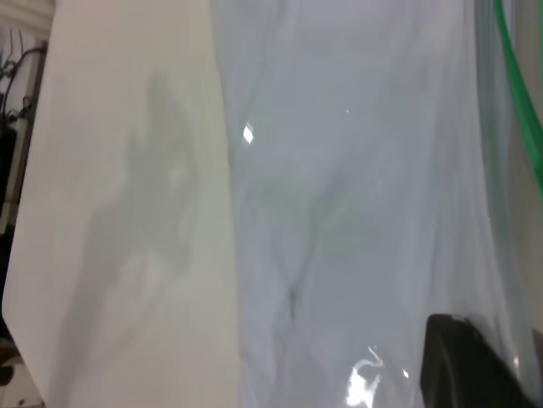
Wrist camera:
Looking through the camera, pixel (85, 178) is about 22 inches away.
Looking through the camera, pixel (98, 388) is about 18 inches away.
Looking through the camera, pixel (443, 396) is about 4 inches away.
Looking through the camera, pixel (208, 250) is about 14 inches away.
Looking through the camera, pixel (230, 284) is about 13 inches away.
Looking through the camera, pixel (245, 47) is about 14 inches away.
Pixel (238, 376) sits 12 inches from the camera.
